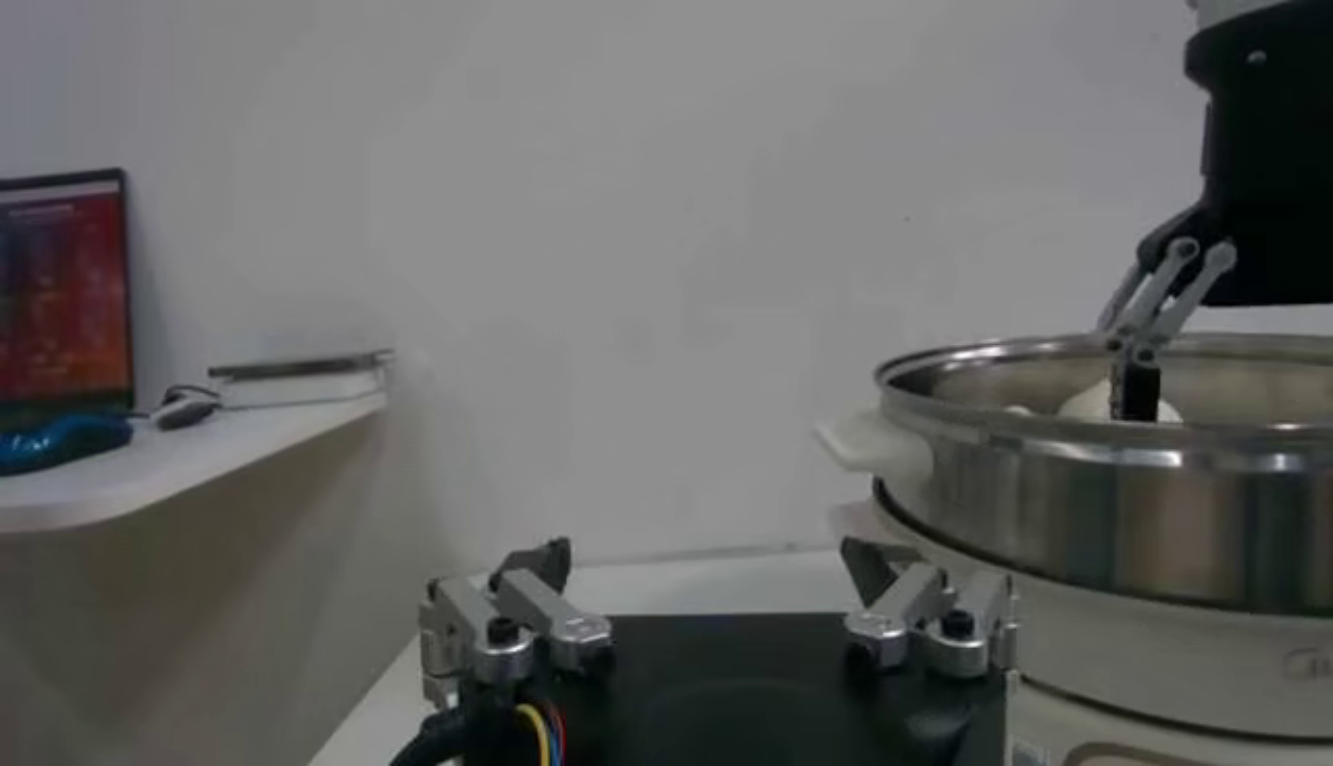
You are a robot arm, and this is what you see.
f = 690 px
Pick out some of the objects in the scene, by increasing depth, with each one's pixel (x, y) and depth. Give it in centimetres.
1. stainless steel steamer pot: [1229, 506], 26.1 cm
2. white electric cooker: [1173, 583], 27.3 cm
3. blue computer mouse: [69, 438], 49.0 cm
4. black computer mouse: [182, 413], 60.6 cm

